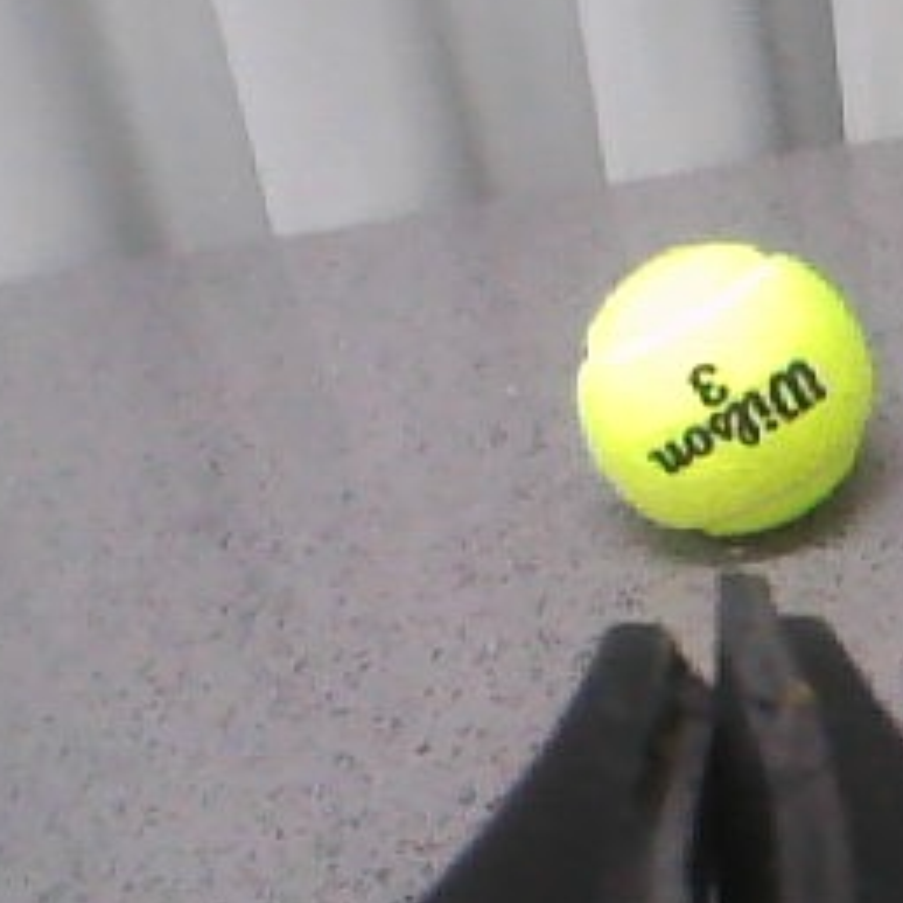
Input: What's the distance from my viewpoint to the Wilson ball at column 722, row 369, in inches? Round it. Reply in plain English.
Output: It's roughly 14 in from the lens.
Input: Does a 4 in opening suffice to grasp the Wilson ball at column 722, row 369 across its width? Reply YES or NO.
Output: YES.
